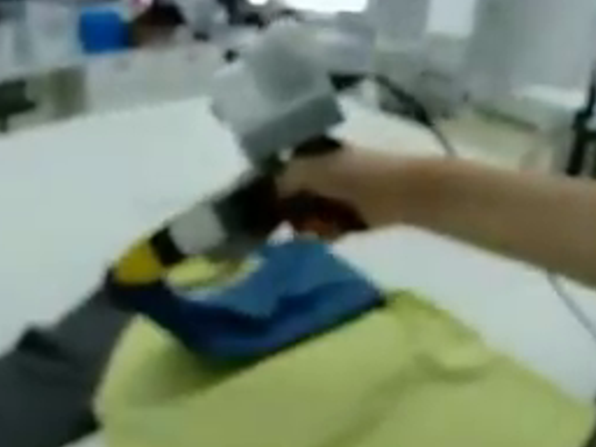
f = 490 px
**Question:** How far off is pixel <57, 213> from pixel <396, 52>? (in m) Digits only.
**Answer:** 3.37

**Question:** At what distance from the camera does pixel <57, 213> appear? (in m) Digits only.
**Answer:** 0.65

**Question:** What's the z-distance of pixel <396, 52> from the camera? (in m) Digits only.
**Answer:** 3.57

